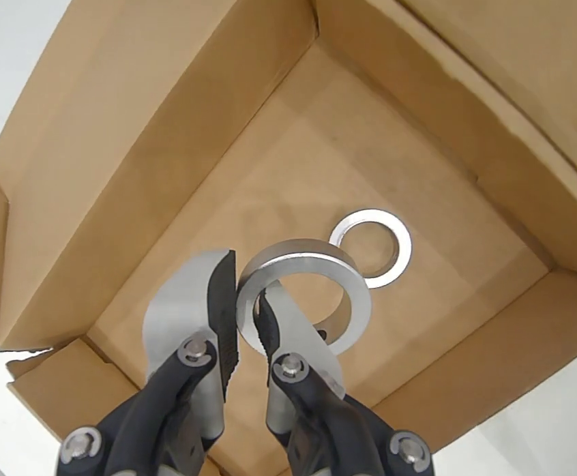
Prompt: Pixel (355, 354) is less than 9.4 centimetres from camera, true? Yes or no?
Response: No.

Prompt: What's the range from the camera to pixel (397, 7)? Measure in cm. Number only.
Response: 15.2

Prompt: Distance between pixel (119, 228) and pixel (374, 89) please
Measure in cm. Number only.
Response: 18.4

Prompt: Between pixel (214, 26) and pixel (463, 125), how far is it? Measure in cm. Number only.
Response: 13.0

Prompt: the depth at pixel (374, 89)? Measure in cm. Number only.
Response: 21.6

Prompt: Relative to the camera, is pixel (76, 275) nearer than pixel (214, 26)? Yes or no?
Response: No.

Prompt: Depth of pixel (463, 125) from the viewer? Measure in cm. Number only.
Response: 17.6

